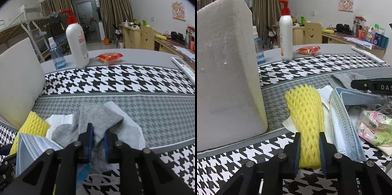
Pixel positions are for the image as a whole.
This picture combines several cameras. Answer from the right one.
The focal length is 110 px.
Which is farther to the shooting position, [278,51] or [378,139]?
[278,51]

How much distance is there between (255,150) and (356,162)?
0.12 metres

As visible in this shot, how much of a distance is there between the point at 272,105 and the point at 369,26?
138.9cm

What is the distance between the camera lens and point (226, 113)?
3.76 inches

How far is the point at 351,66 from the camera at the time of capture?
29.8 cm

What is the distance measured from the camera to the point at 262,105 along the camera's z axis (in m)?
0.13

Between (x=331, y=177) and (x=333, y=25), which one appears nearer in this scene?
(x=331, y=177)

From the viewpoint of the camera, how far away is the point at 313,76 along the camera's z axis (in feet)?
0.81

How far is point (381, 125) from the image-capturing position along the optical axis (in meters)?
0.10

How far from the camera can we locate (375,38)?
2.515 feet

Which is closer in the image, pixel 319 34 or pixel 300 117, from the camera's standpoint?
pixel 300 117

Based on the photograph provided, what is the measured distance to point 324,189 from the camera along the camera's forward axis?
0.266 ft

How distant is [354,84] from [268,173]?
0.640ft

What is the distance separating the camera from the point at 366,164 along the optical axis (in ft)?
0.17

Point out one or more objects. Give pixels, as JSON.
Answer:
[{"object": "yellow net", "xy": [305, 112]}, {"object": "foam block", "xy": [213, 74]}]

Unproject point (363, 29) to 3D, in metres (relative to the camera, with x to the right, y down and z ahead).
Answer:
(0.746, -0.829, 0.854)

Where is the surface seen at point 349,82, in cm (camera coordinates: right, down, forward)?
(10.6, -3.2, 18.8)

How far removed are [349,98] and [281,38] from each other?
26.2 centimetres
